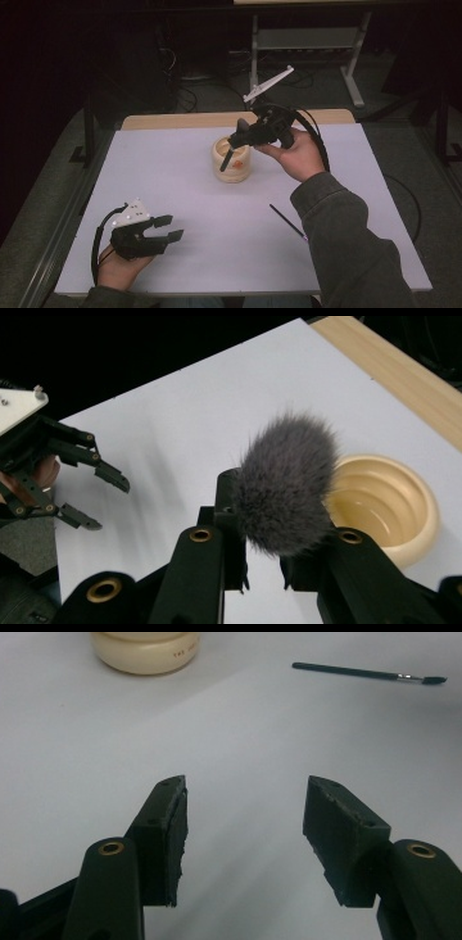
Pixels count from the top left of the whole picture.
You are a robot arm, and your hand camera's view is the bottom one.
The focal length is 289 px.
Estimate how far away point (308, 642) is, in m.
0.339
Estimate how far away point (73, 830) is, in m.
0.173
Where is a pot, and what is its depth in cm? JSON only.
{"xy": [142, 647], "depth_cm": 24.5}
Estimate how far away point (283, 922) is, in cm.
15.3
